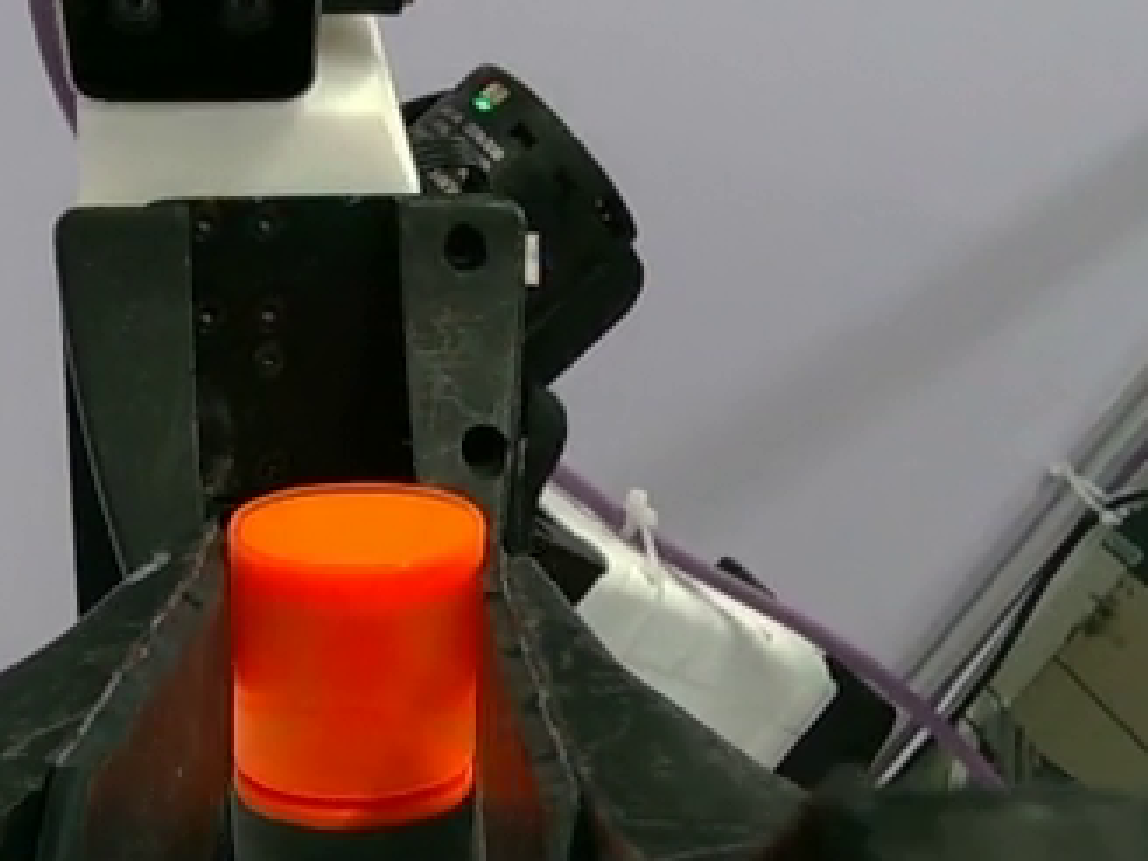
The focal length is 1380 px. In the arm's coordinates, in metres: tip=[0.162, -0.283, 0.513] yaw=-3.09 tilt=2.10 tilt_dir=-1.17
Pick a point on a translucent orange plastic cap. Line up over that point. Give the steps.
Translucent orange plastic cap: at (355, 579)
Going straight down, the gripper lands at: (221, 781)
Error right in the image ≈ -0.001 m
Error up in the image ≈ -0.009 m (as if seen from straight overhead; perspective puts the point's pixel above the landing spot)
Image right, in the arm's axes = (cos(yaw), sin(yaw)) = (cos(-3.09), sin(-3.09)) = (-0.999, -0.052)
Image up, in the arm's axes = (-sin(yaw), cos(yaw)) = (0.052, -0.999)
Move = error right × image right + error up × image up = -0.001 × (-0.999, -0.052) + (-0.009) × (0.052, -0.999) = (0.001, 0.009) m
Target = tip + move = (0.162, -0.283) + (0.001, 0.009) = (0.163, -0.274) m
Distance to move = √(0.001² + 0.009²) = 0.009 m
Lined up already (within 0.02 m)? 0.009 < 0.02, so yes
